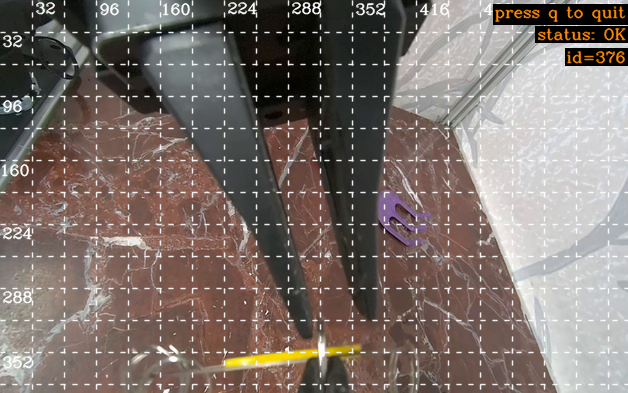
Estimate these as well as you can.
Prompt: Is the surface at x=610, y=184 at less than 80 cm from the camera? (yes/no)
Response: yes

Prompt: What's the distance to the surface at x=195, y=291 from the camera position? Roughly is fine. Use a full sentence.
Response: Seen from the camera, the surface at x=195, y=291 lies at a depth of 31 cm.

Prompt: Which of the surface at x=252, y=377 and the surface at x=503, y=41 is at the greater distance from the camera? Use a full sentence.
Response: From the camera's viewpoint, the farther of the surface at x=252, y=377 and the surface at x=503, y=41 is the surface at x=503, y=41.

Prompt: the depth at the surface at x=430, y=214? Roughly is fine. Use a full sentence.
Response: Seen from the camera, the surface at x=430, y=214 lies at a depth of 53 cm.

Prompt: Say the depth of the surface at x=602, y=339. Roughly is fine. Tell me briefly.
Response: The surface at x=602, y=339 is at a depth of 42 cm.

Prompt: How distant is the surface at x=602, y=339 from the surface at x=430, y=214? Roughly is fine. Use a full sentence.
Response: Measured point to point, the surface at x=430, y=214 and the surface at x=602, y=339 are 29 cm apart.

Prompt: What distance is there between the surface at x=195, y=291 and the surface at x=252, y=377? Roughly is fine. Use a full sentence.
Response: The surface at x=195, y=291 and the surface at x=252, y=377 are 10 cm apart.

